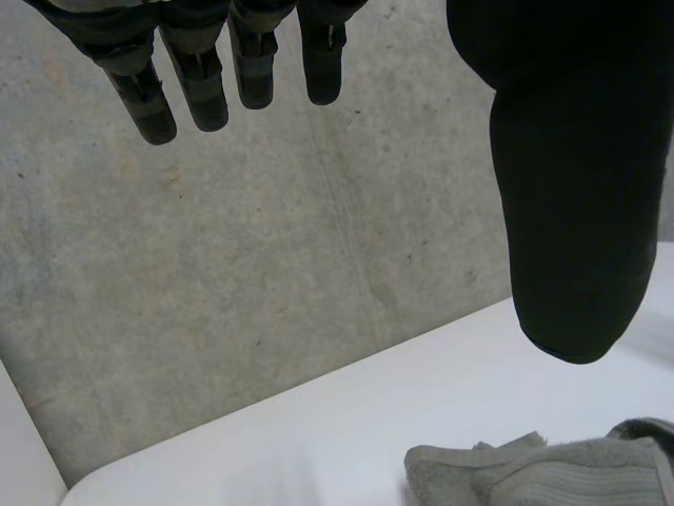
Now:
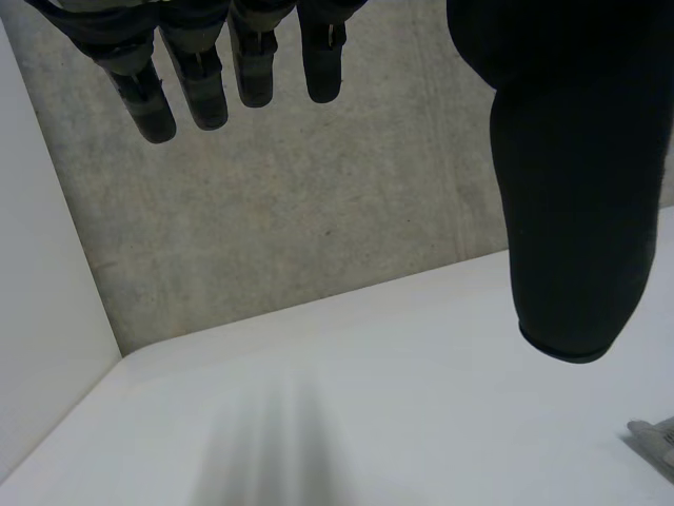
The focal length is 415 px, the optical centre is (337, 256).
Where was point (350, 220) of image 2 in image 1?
[278, 330]
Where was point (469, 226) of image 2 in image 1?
[384, 320]
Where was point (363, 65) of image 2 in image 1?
[277, 195]
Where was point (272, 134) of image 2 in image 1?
[198, 263]
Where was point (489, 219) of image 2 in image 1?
[401, 312]
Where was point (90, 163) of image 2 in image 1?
[19, 310]
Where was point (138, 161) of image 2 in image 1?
[70, 303]
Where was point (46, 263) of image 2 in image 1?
out of view
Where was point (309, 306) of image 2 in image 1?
[247, 412]
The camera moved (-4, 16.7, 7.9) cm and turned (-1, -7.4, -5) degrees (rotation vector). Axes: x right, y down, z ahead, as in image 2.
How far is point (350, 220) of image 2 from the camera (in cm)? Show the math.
Same point in image 1: (278, 330)
Lens distortion: small
Without the rotation = (278, 330) rotated by (1, 7.4, 5) degrees = (326, 319)
Parallax in y = 319 - 220 = 99 px
Pixels from centre = 319 - 256 = 63 px
Depth = (focal length * move down - pixels from centre * move ahead) / parallax = (415 * 16.7 - 63 * 7.9) / 99 = (6930.5 - 497.7) / 99 = 6432.8 / 99 = 65.0 cm
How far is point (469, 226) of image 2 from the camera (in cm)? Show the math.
Same point in image 1: (384, 320)
Lens distortion: small
Without the rotation = (384, 320) rotated by (1, 7.4, 5) degrees = (434, 320)
Parallax in y = 320 - 226 = 94 px
Pixels from centre = 320 - 256 = 64 px
Depth = (focal length * move down - pixels from centre * move ahead) / parallax = (415 * 16.7 - 64 * 7.9) / 94 = (6930.5 - 505.6) / 94 = 6424.9 / 94 = 68.3 cm
